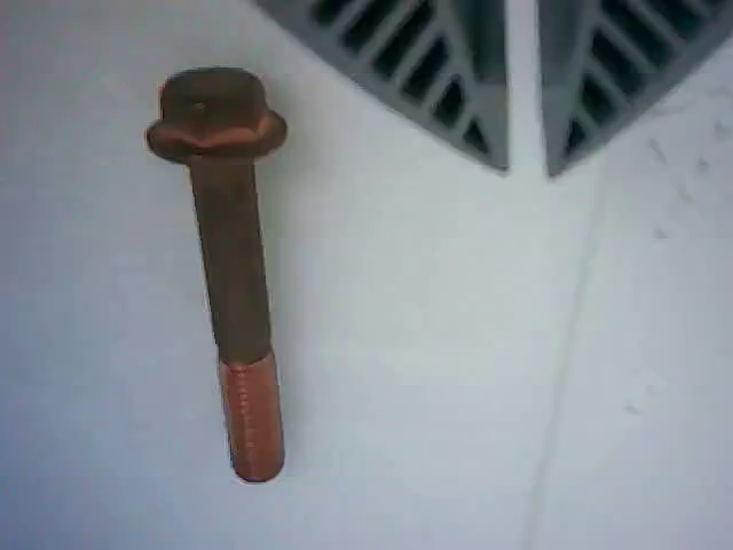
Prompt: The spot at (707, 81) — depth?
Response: About 0.165 meters

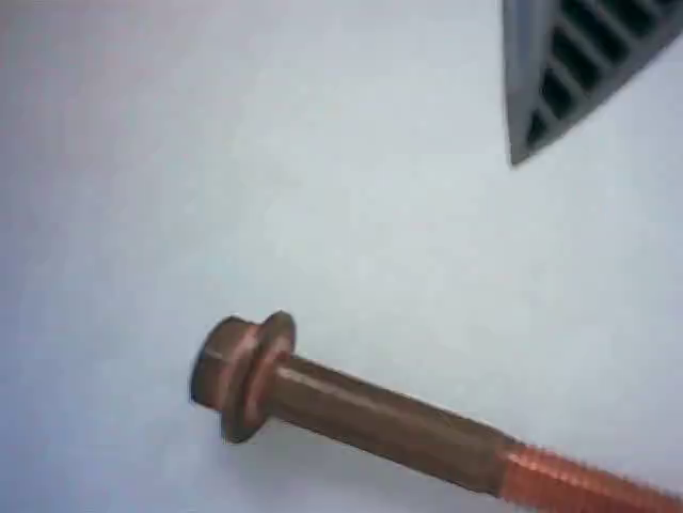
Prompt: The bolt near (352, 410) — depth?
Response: About 0.158 meters

